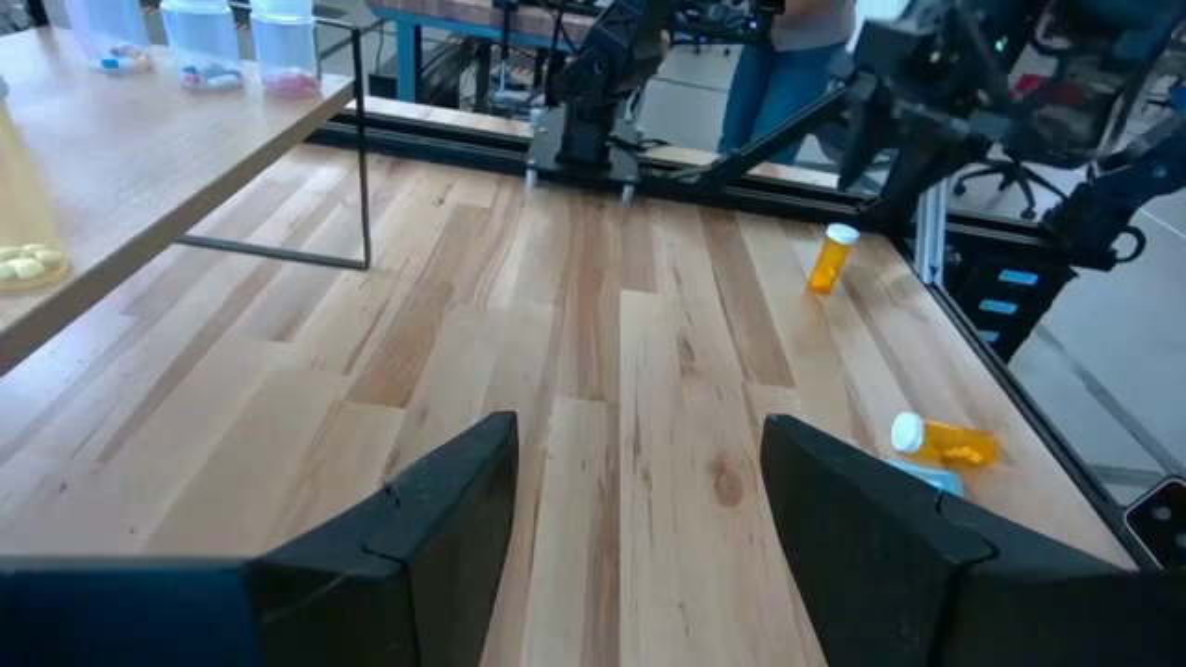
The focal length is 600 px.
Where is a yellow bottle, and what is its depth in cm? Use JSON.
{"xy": [923, 438], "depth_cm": 38.7}
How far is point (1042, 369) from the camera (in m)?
2.007
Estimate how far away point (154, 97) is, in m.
0.312
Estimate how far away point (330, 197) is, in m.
0.557
